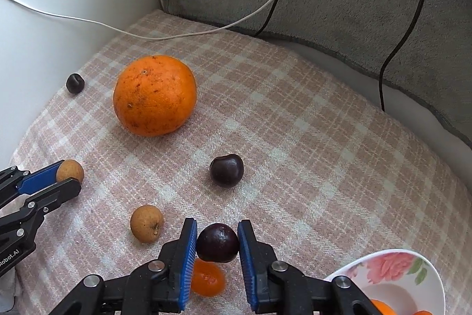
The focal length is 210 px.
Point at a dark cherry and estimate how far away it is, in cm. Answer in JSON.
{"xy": [225, 169], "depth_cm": 14.7}
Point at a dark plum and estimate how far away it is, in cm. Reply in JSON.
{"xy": [217, 244], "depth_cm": 10.7}
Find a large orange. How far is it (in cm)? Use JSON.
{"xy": [154, 94], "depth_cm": 14.3}
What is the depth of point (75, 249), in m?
0.154
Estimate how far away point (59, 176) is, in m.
0.154
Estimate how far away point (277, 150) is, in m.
0.166
